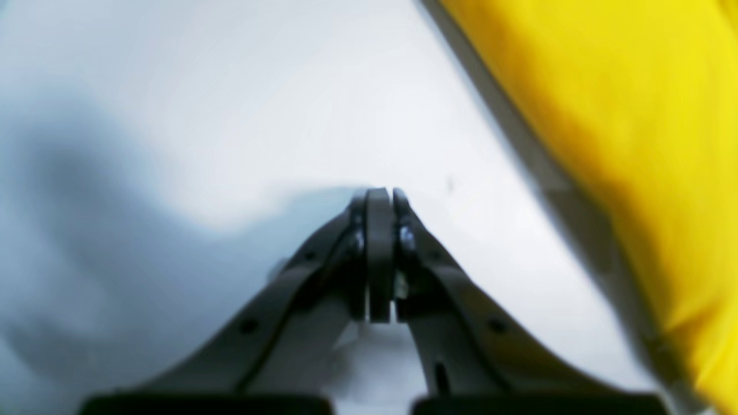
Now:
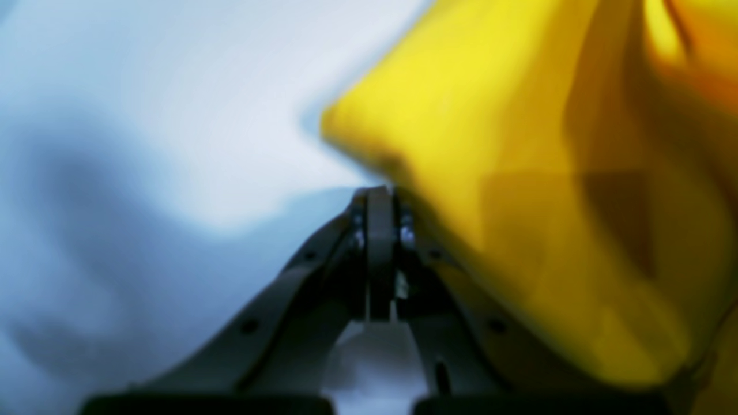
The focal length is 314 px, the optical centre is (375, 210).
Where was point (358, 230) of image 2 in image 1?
on the gripper
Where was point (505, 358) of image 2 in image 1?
on the gripper
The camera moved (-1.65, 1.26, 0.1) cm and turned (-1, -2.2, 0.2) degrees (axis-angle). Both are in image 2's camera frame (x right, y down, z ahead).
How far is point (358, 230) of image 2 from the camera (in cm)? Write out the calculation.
Match in image 1: it moves with the camera, so can't triangulate
Depth by eye ≈ 9.4 cm
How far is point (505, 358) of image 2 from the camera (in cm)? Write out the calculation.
Match in image 1: it moves with the camera, so can't triangulate
Depth by eye ≈ 5.4 cm
